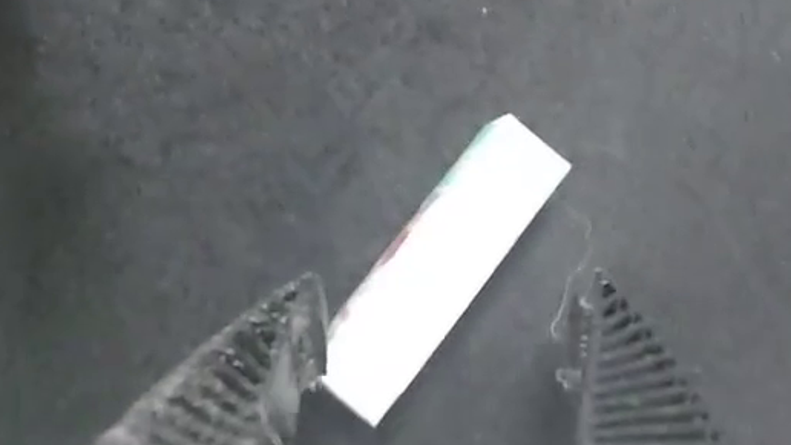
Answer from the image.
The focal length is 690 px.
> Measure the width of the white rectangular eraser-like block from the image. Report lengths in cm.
Something like 2.1 cm.
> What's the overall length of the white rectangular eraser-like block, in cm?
Looks like 7.1 cm.
